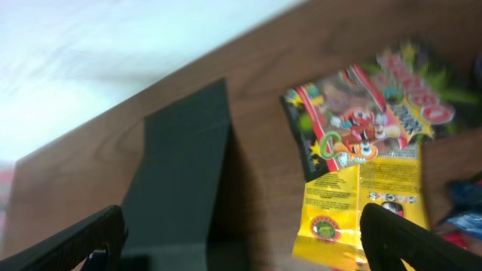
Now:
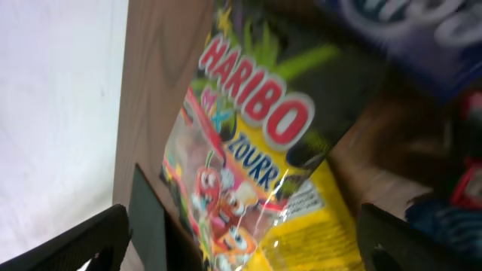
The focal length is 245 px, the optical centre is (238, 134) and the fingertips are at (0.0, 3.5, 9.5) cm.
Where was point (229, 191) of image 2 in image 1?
[380, 125]
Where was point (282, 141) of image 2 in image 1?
[431, 120]
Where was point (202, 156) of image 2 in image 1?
[361, 103]
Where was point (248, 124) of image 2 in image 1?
[411, 104]
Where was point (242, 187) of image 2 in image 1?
[391, 127]
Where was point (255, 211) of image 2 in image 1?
[386, 142]
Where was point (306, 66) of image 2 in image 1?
[461, 100]
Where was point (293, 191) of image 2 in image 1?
[418, 142]
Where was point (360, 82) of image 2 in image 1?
out of view
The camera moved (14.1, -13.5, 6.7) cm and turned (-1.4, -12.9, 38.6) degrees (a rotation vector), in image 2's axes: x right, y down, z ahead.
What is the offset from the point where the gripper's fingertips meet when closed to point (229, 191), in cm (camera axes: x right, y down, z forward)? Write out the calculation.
Match in image 1: (380, 125)
Lens distortion: small
Corrected for the turn = (380, 125) rotated by (1.4, 12.9, -38.6) degrees = (415, -4)
Parallax in y = -4 - 191 = -195 px
Pixels from centre = -4 - 134 = -138 px
Depth = (focal length * move down - pixels from centre * move ahead) / parallax = (245 * (-13.5) - (-138) * 6.7) / (-195) = (-3307.5 - (-924.6)) / (-195) = -2382.9 / (-195) = 12.2 cm
Right of the camera = (x - centre x) * depth / focal length = (229 - 238) * 12.2 / 245 = -0.4 cm
Down from the camera = (y - centre y) * depth / focal length = (191 - 134) * 12.2 / 245 = 2.8 cm
Offset = (right, down, depth) - fingertips = (-0.4, 2.8, 12.2) - (0.0, 3.5, 9.5) = (-0.4, -0.7, 2.7) cm
Between the fingers? no
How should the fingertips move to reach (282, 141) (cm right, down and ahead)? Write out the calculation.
Match in image 1: (431, 120)
Lens distortion: small
Corrected for the turn = (431, 120) rotated by (1.4, 12.9, -38.6) degrees = (468, -55)
Parallax in y = -55 - 141 = -196 px
Pixels from centre = -55 - 134 = -189 px
Depth = (focal length * move down - pixels from centre * move ahead) / parallax = (245 * (-13.5) - (-189) * 6.7) / (-196) = (-3307.5 - (-1266.3)) / (-196) = -2041.2 / (-196) = 10.4 cm
Right of the camera = (x - centre x) * depth / focal length = (282 - 238) * 10.4 / 245 = 1.9 cm
Down from the camera = (y - centre y) * depth / focal length = (141 - 134) * 10.4 / 245 = 0.3 cm
Offset = (right, down, depth) - fingertips = (1.9, 0.3, 10.4) - (0.0, 3.5, 9.5) = (1.9, -3.2, 0.9) cm
Between the fingers? no
